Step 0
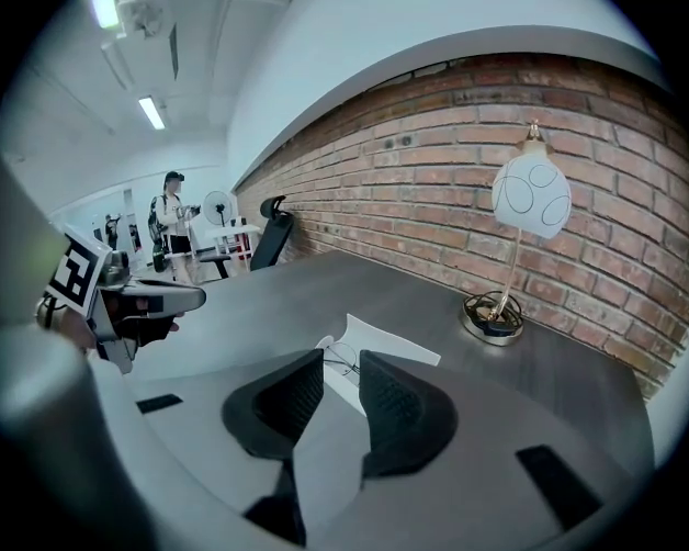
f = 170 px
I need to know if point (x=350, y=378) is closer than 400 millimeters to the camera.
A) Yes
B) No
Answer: A
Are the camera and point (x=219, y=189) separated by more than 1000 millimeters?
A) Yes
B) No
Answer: A
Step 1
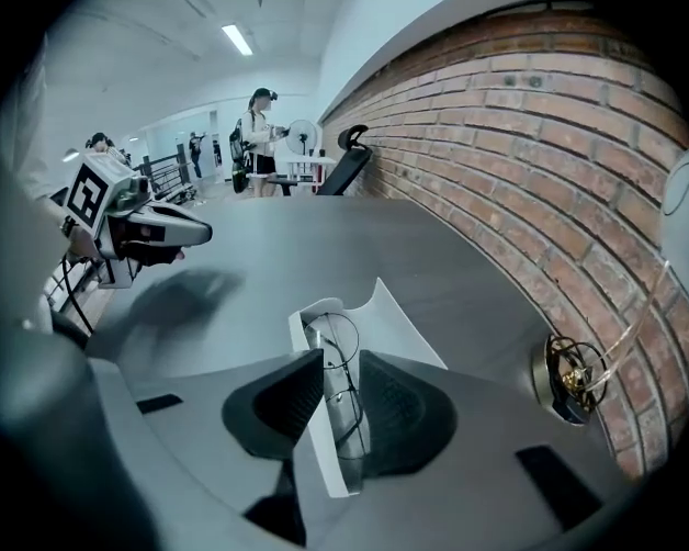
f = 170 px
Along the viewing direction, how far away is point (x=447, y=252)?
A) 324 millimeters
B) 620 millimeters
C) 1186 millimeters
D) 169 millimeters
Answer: A
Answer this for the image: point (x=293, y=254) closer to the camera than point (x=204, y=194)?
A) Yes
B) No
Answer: A
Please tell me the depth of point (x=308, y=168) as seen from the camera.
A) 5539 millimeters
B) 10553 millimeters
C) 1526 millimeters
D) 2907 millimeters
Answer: C
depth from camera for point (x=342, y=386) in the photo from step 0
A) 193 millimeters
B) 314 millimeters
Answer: A
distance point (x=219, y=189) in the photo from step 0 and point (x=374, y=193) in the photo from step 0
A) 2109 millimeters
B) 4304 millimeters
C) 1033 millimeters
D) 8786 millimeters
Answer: B
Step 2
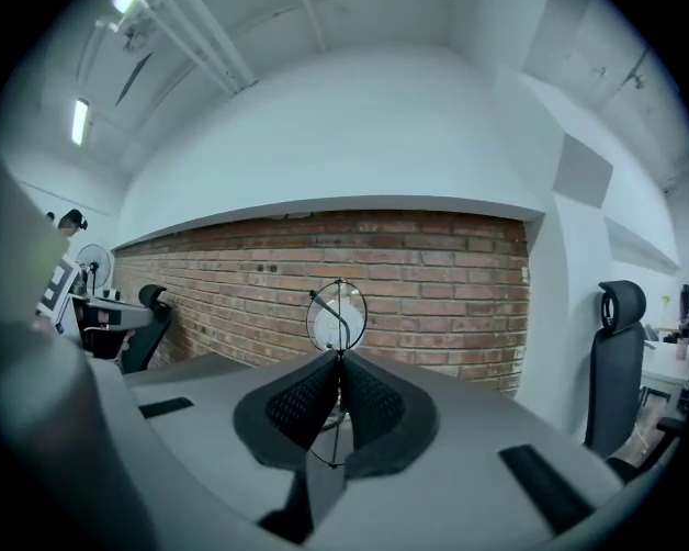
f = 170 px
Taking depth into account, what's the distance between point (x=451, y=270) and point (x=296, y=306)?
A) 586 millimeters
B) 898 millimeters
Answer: A
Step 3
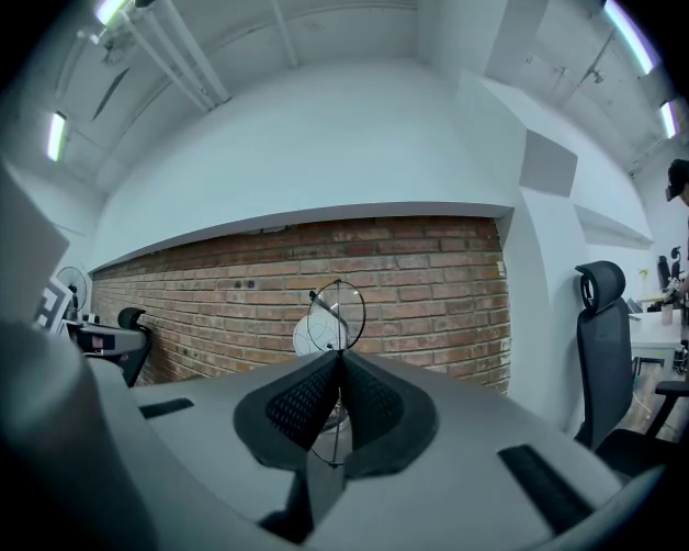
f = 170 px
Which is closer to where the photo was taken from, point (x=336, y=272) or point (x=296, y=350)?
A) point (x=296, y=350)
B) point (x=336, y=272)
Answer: A
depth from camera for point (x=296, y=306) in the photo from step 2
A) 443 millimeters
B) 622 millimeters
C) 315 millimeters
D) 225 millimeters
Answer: B
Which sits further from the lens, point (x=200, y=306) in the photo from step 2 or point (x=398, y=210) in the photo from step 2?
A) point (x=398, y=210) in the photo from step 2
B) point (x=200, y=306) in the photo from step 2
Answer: B
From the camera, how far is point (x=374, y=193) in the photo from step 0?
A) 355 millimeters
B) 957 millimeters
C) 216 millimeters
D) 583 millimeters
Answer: D
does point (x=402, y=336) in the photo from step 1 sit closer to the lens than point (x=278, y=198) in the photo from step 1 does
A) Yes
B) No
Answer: A
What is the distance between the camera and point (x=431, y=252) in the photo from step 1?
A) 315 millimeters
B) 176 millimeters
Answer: A
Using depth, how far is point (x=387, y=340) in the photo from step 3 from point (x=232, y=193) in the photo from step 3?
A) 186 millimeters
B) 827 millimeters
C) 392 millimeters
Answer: B
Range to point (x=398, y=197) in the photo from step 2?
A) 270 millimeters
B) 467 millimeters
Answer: B
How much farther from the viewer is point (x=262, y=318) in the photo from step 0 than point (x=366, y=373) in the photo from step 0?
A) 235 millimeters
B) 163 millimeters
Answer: A
